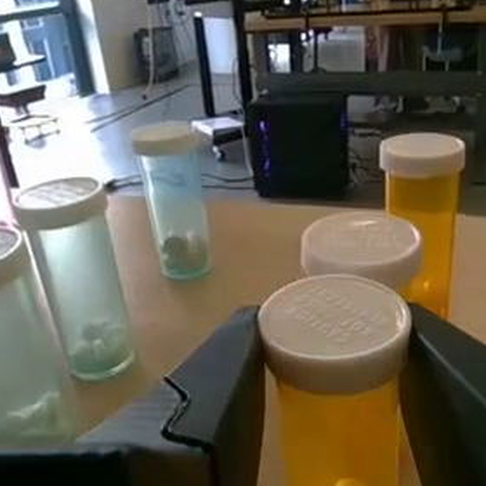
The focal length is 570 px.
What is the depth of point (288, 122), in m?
2.722
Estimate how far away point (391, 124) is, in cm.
305.4
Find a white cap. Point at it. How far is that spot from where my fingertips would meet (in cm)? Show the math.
Where the fingertips would meet: at (336, 327), depth ≈ 10.9 cm
White cap: at (334, 318), depth ≈ 9.6 cm
Ahead = object depth - fingertip depth = 9.6 - 10.9 = -1.3 cm
Right of the fingertips ≈ -0.2 cm
Down from the fingertips ≈ -0.4 cm
Straight-line distance = √(ahead² + right² + down²) = √((-1.3)² + (-0.2)² + (-0.4)²) = 1.4 cm
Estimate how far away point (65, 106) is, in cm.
503.1
